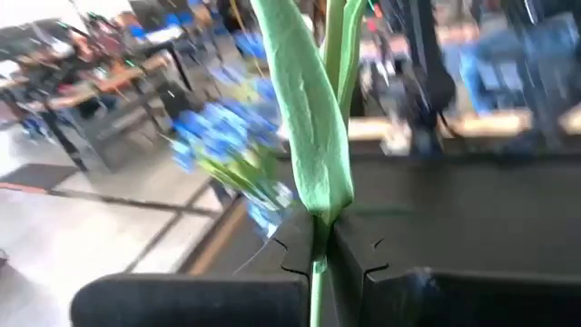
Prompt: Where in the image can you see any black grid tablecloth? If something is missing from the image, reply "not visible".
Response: not visible

Prompt: Any idea how far the long leaf near 309,136 is from the surface at 144,236? If something is missing from the image, reply "not visible".
Response: About 2.45 metres

